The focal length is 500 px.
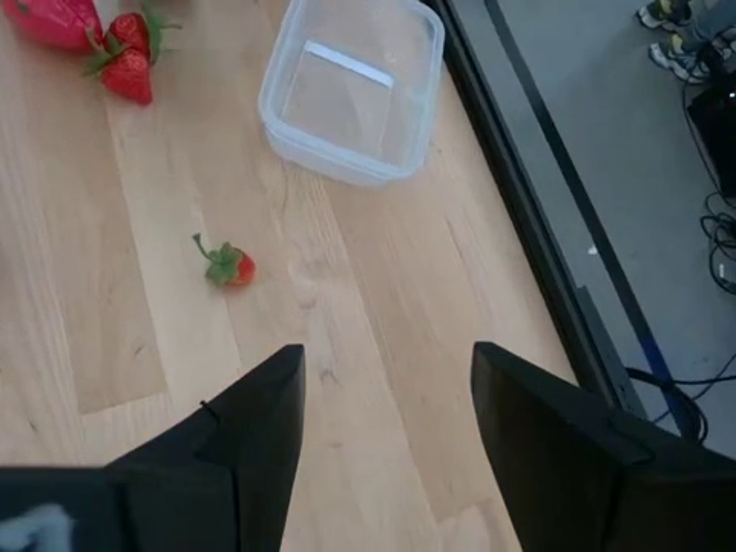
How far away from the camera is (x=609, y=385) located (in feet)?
1.29

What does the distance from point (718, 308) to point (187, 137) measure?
2.05 metres

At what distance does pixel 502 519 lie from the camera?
13.37 inches

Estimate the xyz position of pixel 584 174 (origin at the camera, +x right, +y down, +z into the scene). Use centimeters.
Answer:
(77.7, -36.7, 182.5)

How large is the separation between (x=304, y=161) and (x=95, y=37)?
159 mm

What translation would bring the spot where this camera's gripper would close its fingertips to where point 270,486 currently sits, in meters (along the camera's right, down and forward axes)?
(-0.019, 0.013, -0.035)

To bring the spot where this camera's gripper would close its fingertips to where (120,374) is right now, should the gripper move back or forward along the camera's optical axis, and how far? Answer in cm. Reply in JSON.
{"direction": "forward", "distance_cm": 17.0}

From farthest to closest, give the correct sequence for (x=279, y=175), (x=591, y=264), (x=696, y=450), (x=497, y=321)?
(x=591, y=264)
(x=497, y=321)
(x=279, y=175)
(x=696, y=450)

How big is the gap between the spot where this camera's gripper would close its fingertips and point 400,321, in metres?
0.25

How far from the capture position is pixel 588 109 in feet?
6.45

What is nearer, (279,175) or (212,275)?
(212,275)

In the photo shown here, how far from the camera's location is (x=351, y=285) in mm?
356

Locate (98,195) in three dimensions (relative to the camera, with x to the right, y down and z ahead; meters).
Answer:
(-0.174, -0.052, 0.309)

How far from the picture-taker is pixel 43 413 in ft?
0.85

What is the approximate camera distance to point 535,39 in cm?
199.3

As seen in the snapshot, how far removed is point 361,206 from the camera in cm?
38.1

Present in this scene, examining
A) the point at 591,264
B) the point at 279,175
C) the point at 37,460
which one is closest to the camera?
the point at 37,460

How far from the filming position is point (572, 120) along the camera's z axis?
190.3 centimetres

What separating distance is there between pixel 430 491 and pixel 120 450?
0.19 metres

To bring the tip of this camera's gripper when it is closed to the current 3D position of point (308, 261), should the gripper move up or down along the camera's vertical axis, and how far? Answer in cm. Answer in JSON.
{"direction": "up", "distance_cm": 3.0}

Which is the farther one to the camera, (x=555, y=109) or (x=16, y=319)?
(x=555, y=109)

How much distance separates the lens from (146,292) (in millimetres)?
301

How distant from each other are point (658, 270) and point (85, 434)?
6.341ft

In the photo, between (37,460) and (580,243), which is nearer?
(37,460)

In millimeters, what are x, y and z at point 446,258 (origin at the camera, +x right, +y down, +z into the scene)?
(61, -14, 395)

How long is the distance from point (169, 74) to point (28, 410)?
24.7 cm

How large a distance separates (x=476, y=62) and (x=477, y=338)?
0.25 metres
